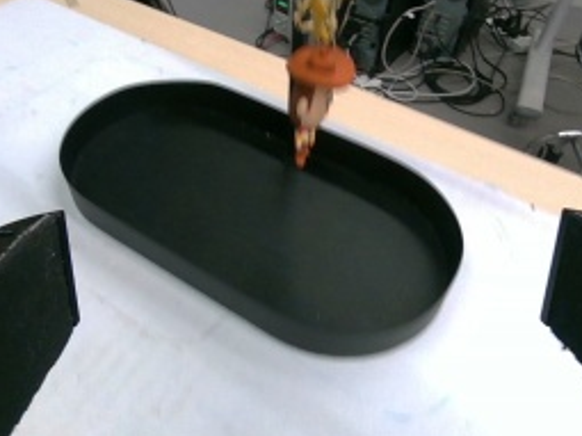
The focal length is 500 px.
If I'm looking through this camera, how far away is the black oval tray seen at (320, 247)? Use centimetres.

33.8 centimetres

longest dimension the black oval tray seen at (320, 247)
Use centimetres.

29.5 centimetres

